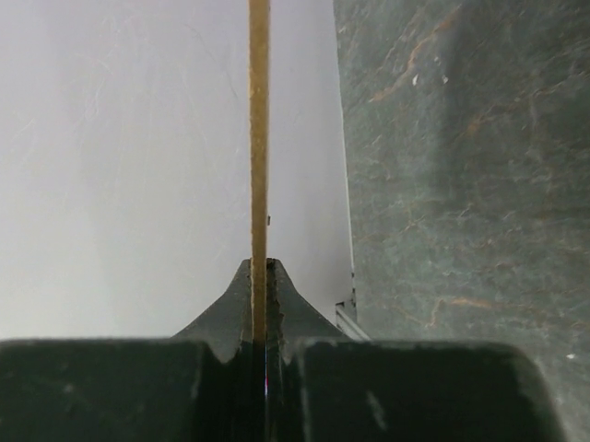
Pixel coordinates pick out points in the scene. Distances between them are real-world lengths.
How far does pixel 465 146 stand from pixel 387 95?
13.9 cm

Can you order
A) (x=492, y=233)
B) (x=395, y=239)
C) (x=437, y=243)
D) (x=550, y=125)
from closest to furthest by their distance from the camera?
(x=550, y=125)
(x=492, y=233)
(x=437, y=243)
(x=395, y=239)

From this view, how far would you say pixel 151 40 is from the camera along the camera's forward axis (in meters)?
0.573

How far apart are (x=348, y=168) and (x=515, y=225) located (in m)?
0.313

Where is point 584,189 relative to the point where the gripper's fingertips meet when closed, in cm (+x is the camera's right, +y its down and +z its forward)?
(20.7, -3.9, 13.4)

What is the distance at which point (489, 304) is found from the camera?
38.7cm

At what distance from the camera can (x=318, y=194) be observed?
718 millimetres

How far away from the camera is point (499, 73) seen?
0.329 m

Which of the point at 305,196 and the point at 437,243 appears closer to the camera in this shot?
the point at 437,243

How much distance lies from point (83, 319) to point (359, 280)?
1.507ft

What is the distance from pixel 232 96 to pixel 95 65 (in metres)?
0.205

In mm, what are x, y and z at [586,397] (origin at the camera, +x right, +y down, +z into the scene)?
(215, 131, 309)

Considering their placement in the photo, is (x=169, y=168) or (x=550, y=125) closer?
(x=550, y=125)

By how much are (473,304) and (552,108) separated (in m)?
0.200

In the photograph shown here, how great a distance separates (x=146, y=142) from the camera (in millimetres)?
603

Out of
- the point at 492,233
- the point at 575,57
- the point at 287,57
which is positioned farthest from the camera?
the point at 287,57

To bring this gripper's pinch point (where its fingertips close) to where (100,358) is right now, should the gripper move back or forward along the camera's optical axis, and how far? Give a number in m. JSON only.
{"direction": "back", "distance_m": 0.117}

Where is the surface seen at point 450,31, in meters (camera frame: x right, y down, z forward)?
(0.140, -0.172, 0.370)

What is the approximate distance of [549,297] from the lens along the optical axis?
324 mm

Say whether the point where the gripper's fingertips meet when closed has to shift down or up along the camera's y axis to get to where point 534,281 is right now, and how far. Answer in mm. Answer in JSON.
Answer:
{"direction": "down", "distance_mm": 32}

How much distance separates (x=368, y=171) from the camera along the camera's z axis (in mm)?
563

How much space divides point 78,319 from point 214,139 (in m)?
0.371

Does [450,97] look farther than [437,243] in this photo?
No

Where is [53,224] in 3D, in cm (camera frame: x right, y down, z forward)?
(-37.3, 0.5, 58.6)

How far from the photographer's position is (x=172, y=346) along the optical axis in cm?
3.3

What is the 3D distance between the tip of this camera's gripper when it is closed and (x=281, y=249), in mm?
572

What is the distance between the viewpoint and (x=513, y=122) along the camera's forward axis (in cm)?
32.6
